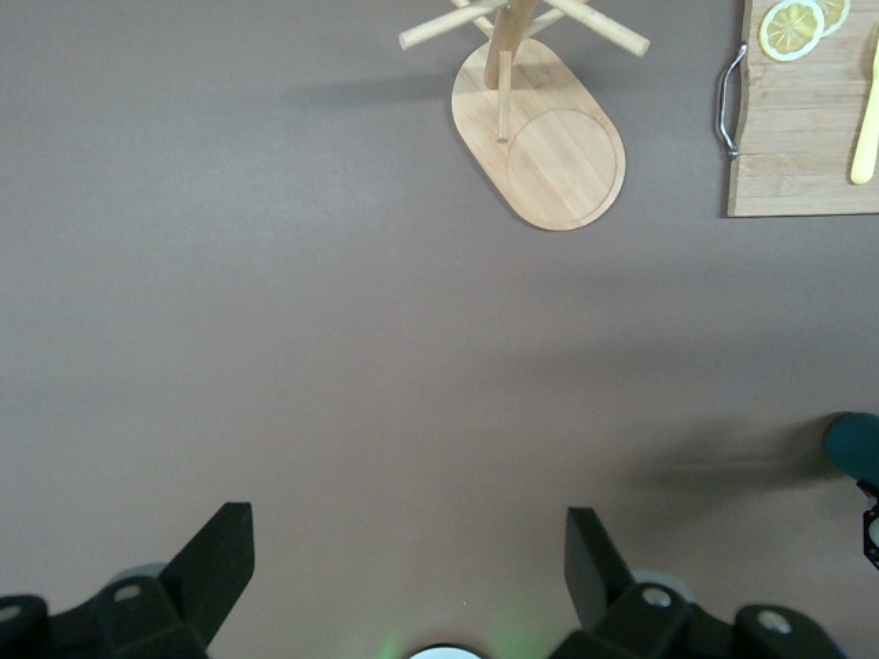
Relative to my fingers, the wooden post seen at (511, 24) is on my right.
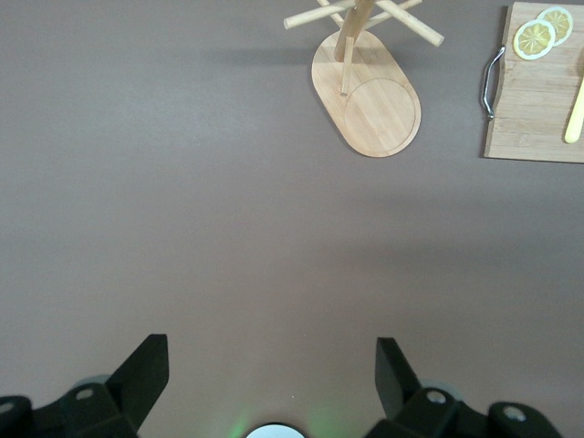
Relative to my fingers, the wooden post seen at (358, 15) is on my right.
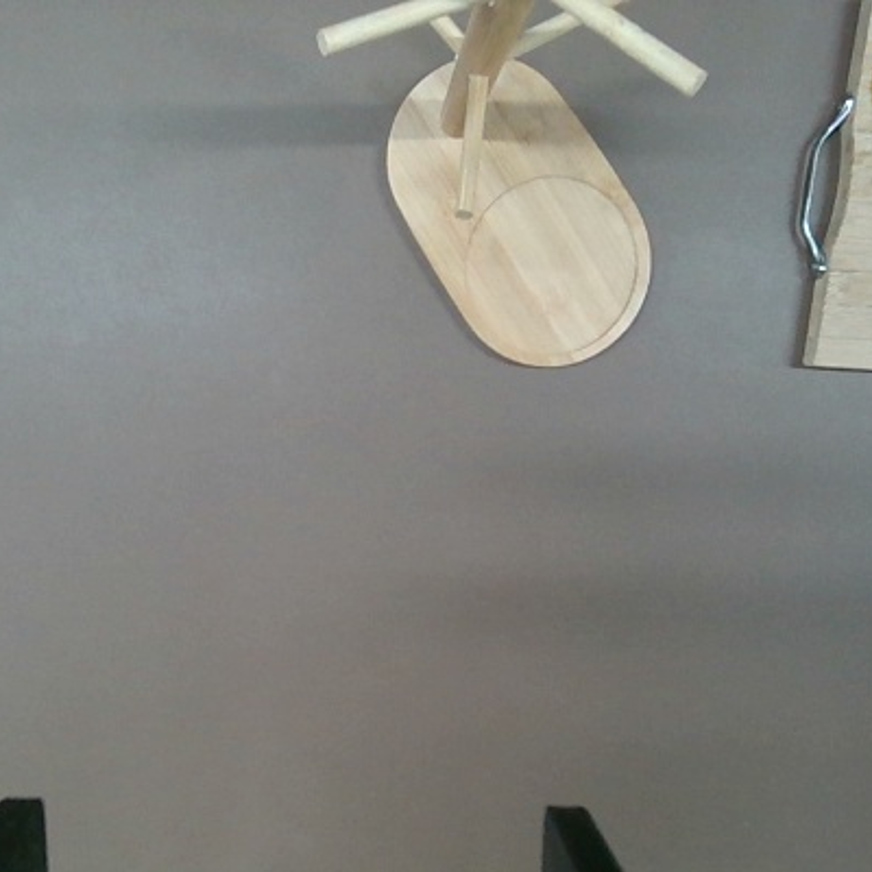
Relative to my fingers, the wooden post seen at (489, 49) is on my right.
